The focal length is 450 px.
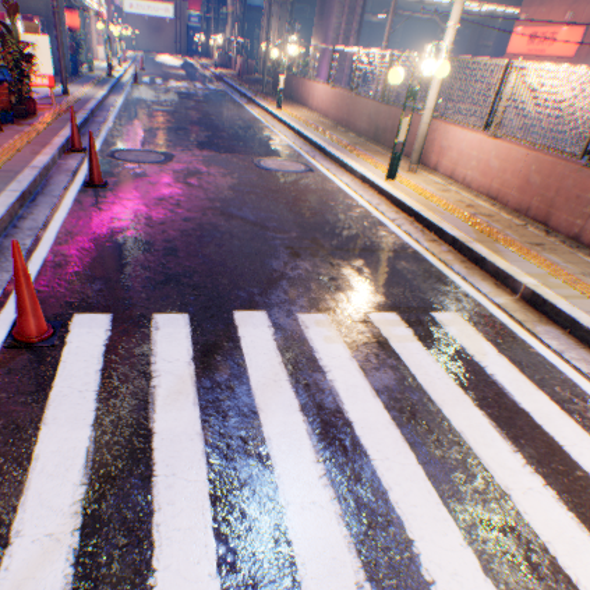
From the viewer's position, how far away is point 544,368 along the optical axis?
4.43 meters

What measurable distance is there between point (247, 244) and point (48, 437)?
13.1ft

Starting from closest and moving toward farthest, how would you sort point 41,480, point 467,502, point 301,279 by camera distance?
point 41,480, point 467,502, point 301,279

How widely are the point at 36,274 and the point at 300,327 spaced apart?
2.89m

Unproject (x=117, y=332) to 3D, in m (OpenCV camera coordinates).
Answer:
(-1.61, 0.35, 3.90)

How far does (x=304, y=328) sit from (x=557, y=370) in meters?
2.43

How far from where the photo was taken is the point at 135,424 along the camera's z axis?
9.61 ft

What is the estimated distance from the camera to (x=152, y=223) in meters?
6.47

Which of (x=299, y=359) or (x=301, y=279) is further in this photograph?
(x=301, y=279)

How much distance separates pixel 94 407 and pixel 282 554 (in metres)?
1.68

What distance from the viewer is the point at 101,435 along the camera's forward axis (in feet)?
9.15

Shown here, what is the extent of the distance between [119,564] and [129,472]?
601 mm

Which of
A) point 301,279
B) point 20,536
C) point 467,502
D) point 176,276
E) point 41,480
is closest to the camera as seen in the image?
point 20,536

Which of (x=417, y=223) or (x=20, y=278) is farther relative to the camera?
(x=417, y=223)

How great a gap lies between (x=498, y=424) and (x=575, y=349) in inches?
73.3

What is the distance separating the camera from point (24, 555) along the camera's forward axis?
200cm

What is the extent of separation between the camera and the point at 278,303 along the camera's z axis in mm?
4845

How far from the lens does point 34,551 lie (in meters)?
2.03

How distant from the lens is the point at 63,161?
8.82 m

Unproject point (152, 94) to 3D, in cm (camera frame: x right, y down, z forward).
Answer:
(-653, -894, 2105)

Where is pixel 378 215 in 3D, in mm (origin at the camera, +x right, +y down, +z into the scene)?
(1443, -1355, 8358)

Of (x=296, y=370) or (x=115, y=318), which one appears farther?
(x=115, y=318)

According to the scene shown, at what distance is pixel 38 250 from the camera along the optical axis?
5.17m
